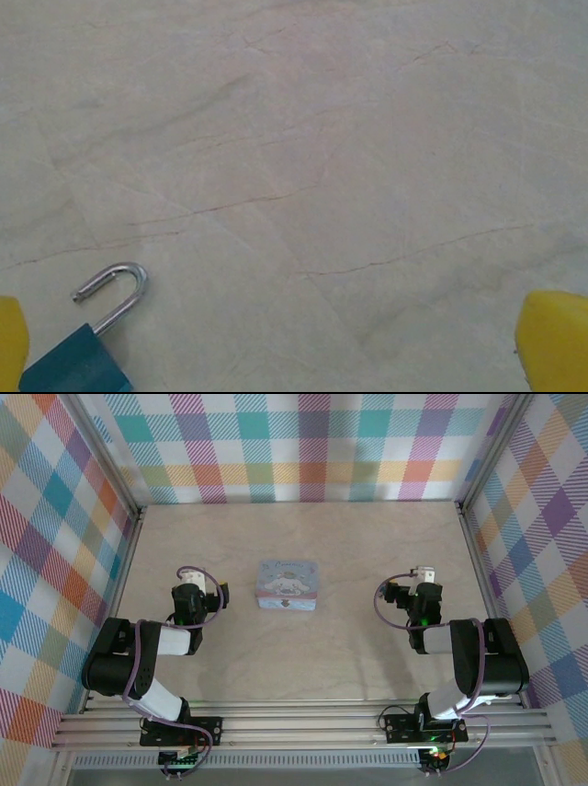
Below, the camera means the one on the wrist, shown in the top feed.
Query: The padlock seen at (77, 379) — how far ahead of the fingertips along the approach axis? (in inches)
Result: 1.0 inches
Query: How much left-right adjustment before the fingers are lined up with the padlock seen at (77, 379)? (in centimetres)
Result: 5.5 centimetres left
